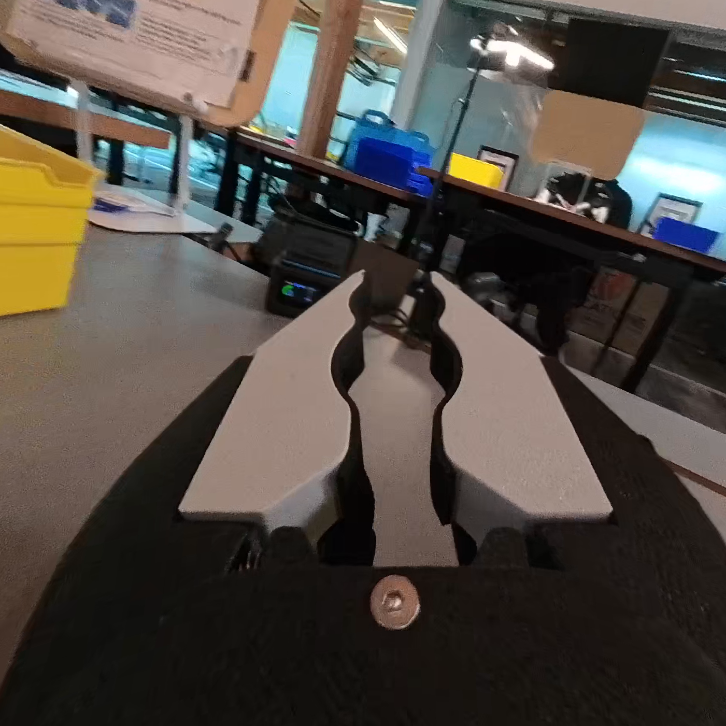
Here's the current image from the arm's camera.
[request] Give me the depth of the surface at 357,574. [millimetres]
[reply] 57 millimetres
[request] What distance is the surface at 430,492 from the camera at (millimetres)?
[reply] 251 millimetres
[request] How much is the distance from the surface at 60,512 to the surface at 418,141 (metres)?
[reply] 2.332 metres
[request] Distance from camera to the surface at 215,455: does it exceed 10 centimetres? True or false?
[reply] False
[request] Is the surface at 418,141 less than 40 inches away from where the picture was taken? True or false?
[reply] False
